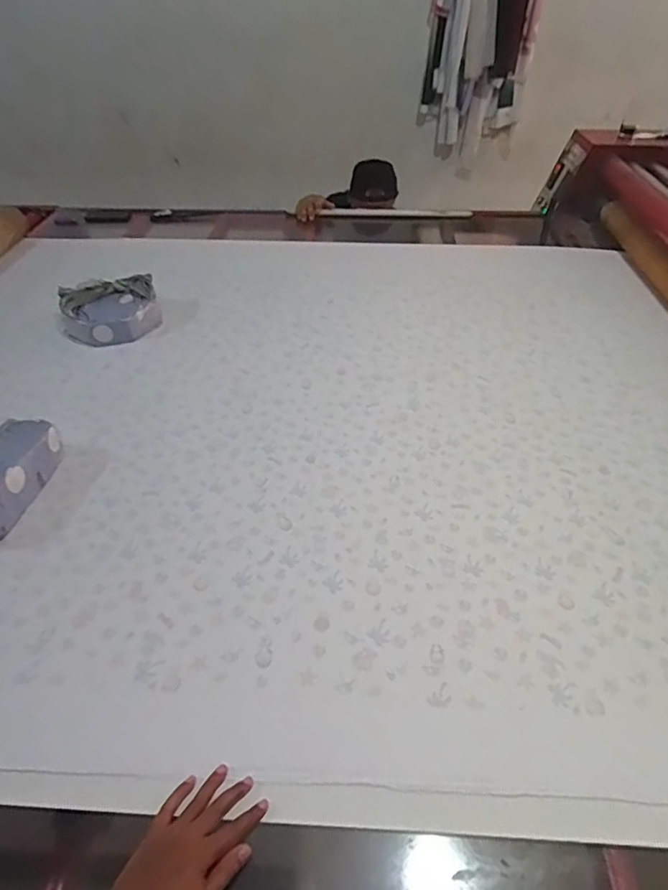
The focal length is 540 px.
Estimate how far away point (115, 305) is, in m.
1.310
